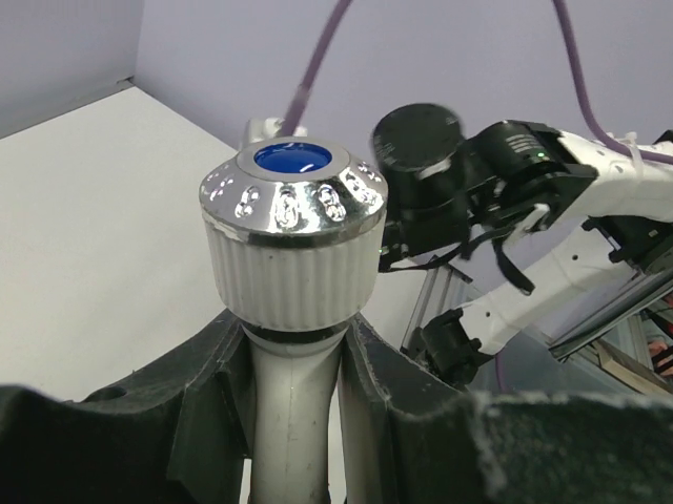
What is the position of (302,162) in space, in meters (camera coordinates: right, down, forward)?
(-0.007, -0.018, 0.093)

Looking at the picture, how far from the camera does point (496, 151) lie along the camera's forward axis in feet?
1.06

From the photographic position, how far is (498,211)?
332 mm

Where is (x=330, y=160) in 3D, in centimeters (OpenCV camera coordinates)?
(-0.1, -1.9, 9.3)

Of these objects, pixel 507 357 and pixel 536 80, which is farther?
pixel 507 357

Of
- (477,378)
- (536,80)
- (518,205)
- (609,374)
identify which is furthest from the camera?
(609,374)

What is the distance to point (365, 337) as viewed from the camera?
0.348ft

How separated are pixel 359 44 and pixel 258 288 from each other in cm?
75.9

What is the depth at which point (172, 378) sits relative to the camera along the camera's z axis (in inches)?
3.17

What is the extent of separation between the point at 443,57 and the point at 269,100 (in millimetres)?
326

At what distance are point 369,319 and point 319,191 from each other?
677mm

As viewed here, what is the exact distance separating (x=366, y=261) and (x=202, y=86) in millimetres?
913

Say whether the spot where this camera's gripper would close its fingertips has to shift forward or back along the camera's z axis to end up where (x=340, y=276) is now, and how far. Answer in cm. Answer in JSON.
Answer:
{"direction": "back", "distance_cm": 5.8}

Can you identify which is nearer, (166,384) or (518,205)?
(166,384)

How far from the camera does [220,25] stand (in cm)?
82.1

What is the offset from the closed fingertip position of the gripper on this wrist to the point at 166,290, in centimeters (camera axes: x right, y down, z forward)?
(-22.2, 3.5, 46.8)

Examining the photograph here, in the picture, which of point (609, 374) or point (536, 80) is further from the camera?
point (609, 374)

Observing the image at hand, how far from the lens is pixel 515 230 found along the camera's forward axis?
34.2 centimetres

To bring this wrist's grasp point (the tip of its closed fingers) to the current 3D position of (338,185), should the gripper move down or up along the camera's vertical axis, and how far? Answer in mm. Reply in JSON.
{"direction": "up", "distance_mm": 31}

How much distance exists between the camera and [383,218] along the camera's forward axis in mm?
92

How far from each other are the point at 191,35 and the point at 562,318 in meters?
0.89

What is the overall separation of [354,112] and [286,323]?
2.553 ft

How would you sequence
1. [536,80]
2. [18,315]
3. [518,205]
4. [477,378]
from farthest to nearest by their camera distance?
[477,378]
[536,80]
[18,315]
[518,205]

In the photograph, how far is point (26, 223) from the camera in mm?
593

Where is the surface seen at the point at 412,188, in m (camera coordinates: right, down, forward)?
(0.047, -0.039, 0.286)

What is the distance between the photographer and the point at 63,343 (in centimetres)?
51.0

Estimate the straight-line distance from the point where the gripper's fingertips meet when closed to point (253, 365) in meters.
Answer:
0.04
